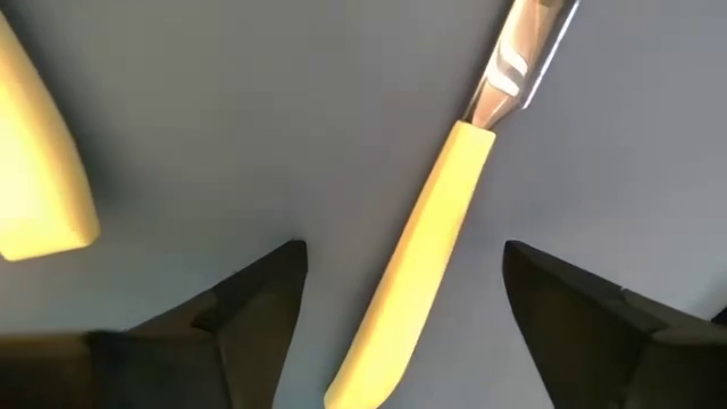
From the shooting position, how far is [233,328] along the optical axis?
0.211 ft

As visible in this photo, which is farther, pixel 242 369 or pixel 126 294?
pixel 126 294

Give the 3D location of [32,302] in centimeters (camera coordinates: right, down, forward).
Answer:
(-8.7, 2.6, 9.5)

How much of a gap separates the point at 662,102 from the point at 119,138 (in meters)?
0.128

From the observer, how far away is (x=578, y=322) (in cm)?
7.3

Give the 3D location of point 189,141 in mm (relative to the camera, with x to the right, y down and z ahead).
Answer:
(-39, -14, 81)

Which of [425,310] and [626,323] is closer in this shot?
[626,323]

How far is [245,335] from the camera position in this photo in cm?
6.9

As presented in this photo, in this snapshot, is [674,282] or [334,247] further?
[674,282]

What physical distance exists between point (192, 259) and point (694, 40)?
13.2 cm

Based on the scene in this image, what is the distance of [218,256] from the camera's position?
0.095m

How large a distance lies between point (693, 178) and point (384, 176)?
0.088 m

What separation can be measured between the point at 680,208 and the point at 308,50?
0.113 metres

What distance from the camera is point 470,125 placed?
8.6 cm

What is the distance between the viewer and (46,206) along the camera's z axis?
0.074 metres

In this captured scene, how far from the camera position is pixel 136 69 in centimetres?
7.3

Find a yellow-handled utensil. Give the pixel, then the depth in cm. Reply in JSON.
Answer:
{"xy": [419, 252], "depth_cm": 9.6}

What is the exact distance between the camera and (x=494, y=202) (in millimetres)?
98
